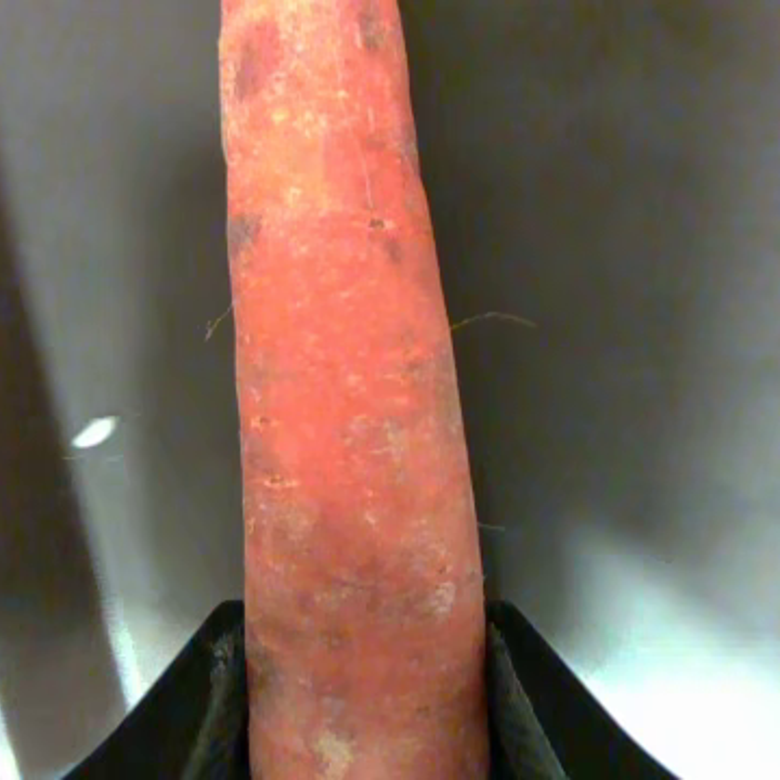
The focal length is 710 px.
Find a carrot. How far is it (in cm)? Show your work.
Pixel: (362, 560)
Edge pixels: (239, 393), (455, 384)
Span in pixels = sqrt((455 - 239)^2 + (393 - 384)^2) = 216 px
True span: about 2.4 cm
Distance from the camera = focal length * true span / span in pixels = 710 * 2.4 / 216 = 7.9 cm
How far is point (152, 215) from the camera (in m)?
0.090
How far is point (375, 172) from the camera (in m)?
0.073
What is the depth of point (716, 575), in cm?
9.2
